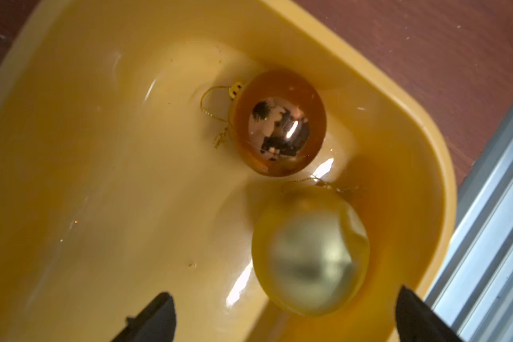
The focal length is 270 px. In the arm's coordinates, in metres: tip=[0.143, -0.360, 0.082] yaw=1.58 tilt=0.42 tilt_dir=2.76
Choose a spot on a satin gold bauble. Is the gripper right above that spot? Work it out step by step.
Satin gold bauble: pixel (309, 235)
Where the gripper would land: (278, 263)
Error right in the picture ≈ 0.014 m
Error up in the picture ≈ 0.012 m
Picture right, in the arm's axes = (cos(yaw), sin(yaw)) = (cos(1.58), sin(1.58)) = (-0.009, 1.000)
Picture up, in the arm's axes = (-sin(yaw), cos(yaw)) = (-1.000, -0.009)
Move = error right × picture right + error up × picture up = 0.014 × (-0.009, 1.000) + 0.012 × (-1.000, -0.009) = (-0.012, 0.014) m
Target = tip + move = (0.143, -0.360) + (-0.012, 0.014) = (0.131, -0.346) m
Distance to move = √((-0.012)² + 0.014²) = 0.018 m
Lined up (within 0.02 m)? 0.018 < 0.02, so yes
